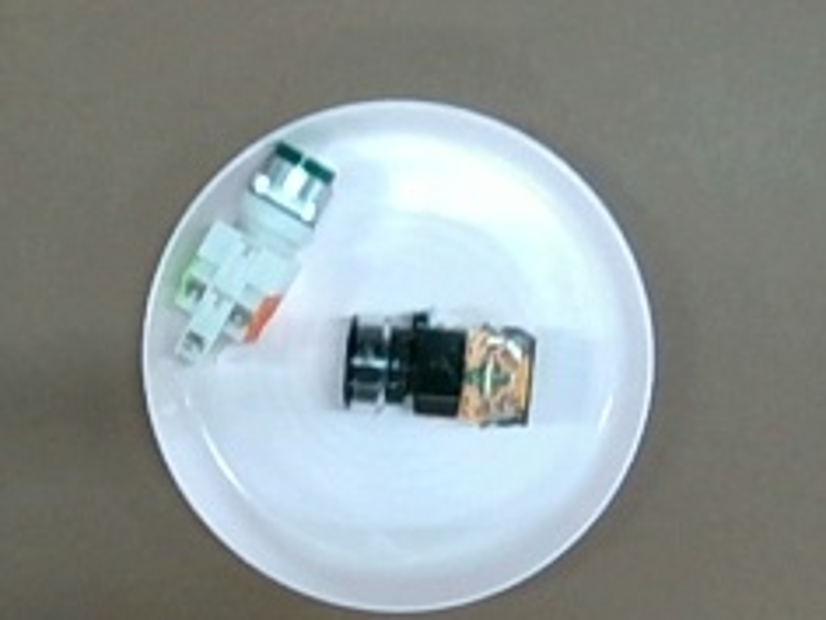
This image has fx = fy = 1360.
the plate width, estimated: 18.3 cm
